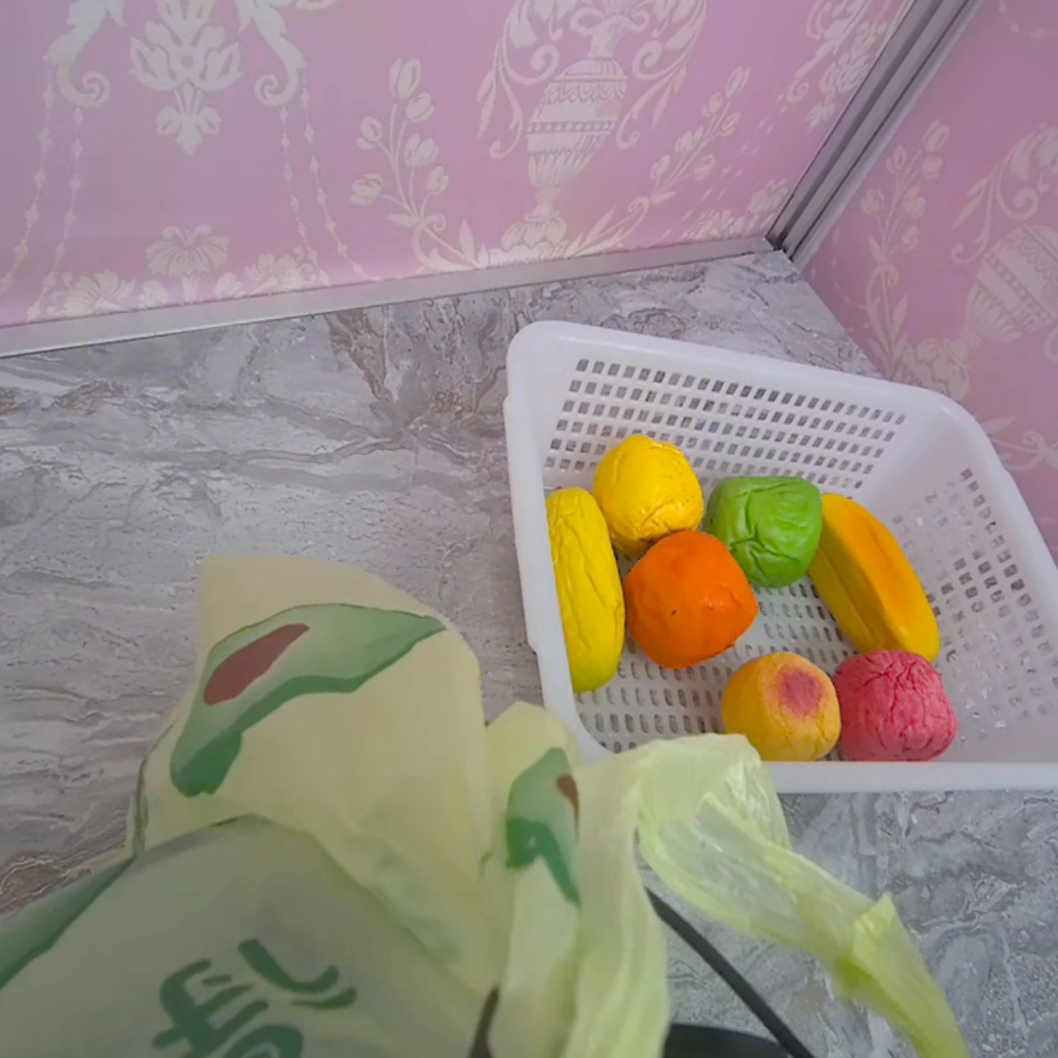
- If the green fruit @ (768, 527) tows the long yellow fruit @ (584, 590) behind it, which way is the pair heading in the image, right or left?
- right
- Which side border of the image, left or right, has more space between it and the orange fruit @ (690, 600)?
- left
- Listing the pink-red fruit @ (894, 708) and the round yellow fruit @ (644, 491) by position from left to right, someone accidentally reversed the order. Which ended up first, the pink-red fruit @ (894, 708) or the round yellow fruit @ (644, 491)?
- the pink-red fruit
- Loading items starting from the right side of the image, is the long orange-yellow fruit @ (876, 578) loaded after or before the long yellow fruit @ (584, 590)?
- before
